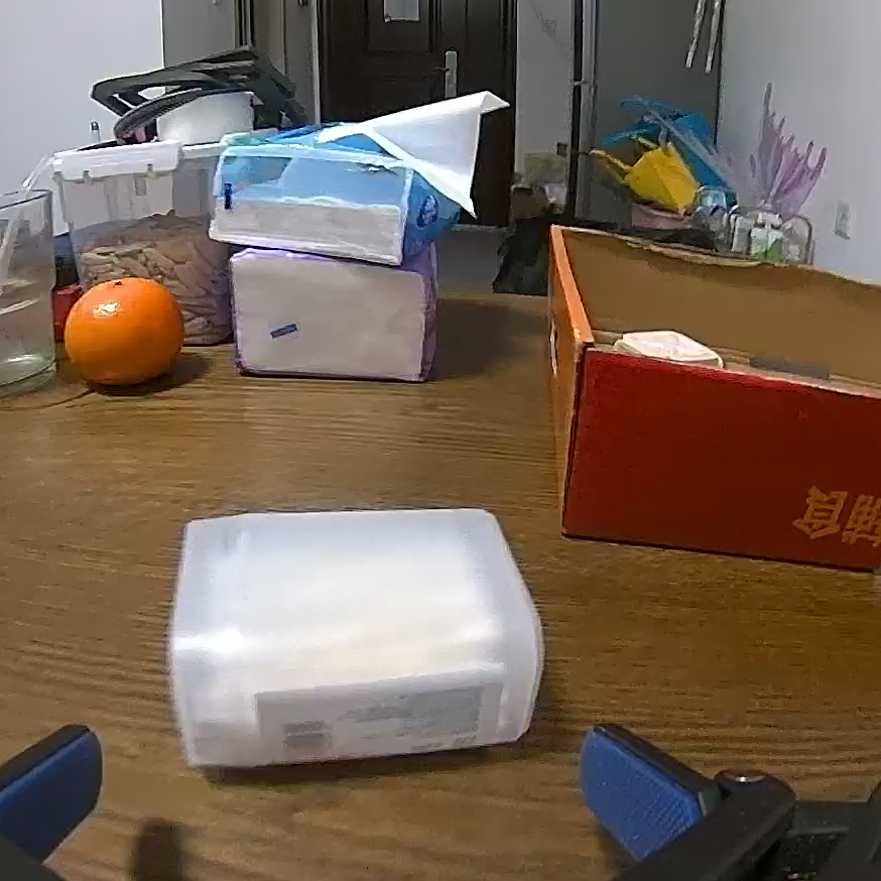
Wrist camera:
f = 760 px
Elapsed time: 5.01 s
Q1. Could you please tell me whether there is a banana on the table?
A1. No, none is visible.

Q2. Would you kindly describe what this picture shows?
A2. A gripper with blue-padded fingers faces a translucent white package on a wooden table, with an orange fruit, tissue packs, a clear tub and an open red cardboard box behind it.

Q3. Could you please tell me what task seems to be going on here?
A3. Possibly picking up a white package

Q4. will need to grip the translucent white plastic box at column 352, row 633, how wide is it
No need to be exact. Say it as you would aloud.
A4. three inches

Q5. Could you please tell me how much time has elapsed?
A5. The elapsed time is 5.01 s.

